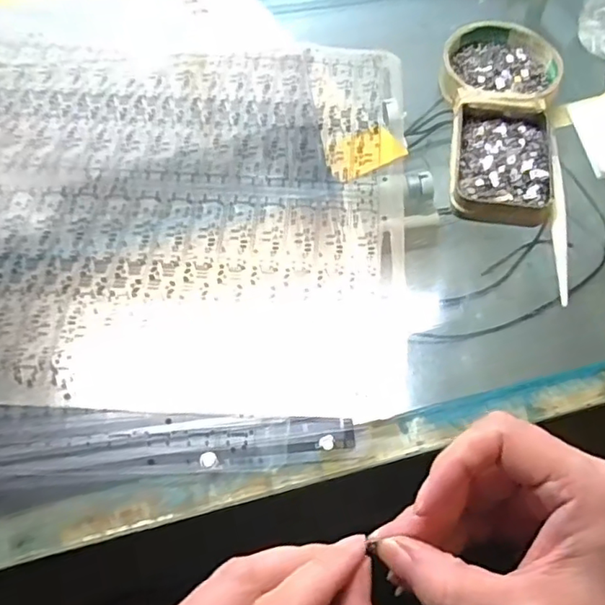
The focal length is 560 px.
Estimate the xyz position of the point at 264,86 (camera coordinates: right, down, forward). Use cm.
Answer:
(-2.4, -14.9, 40.9)

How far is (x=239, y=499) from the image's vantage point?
265 millimetres

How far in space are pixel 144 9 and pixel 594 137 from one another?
0.349 meters

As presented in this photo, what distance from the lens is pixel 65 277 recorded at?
1.070 ft

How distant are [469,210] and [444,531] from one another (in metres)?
0.201

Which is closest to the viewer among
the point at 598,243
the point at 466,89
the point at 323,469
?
the point at 323,469

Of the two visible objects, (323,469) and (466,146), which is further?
(466,146)

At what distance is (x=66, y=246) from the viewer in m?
0.338

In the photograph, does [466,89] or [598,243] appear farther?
[598,243]

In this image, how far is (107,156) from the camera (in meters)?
0.377

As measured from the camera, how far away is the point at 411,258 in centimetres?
51.8

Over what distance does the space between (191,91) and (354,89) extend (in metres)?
0.112

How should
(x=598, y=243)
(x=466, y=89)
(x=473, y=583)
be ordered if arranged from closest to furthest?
(x=473, y=583)
(x=466, y=89)
(x=598, y=243)

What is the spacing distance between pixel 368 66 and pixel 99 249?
230 mm

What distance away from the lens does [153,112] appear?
1.305ft

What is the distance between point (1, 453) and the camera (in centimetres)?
27.6

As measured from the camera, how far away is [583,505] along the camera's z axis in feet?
0.581

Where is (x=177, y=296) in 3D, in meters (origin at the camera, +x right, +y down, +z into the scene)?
(-0.067, -0.002, 0.318)

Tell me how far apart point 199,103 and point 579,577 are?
0.359 metres

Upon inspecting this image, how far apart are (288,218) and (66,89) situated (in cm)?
18.8

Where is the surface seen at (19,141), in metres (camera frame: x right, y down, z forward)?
(-0.175, -0.099, 0.388)

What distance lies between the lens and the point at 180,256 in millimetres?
332

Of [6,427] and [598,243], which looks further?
[598,243]
